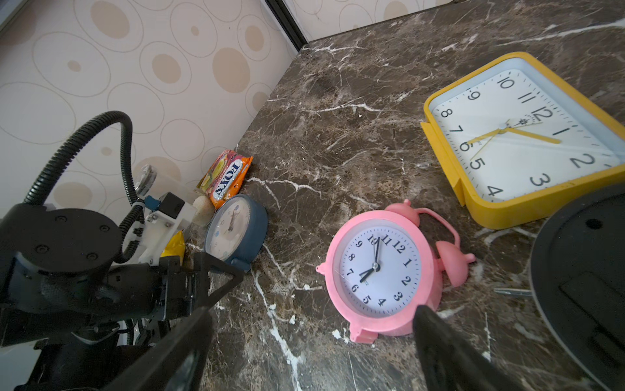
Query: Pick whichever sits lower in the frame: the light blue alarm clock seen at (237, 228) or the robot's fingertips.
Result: the robot's fingertips
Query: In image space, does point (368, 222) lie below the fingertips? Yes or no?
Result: no
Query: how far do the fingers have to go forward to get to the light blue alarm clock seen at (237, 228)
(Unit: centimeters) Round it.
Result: 25
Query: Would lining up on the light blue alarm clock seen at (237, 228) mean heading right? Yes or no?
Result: no
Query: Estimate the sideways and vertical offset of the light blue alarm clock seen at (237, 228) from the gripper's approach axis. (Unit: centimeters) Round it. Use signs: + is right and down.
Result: (-13, 13)
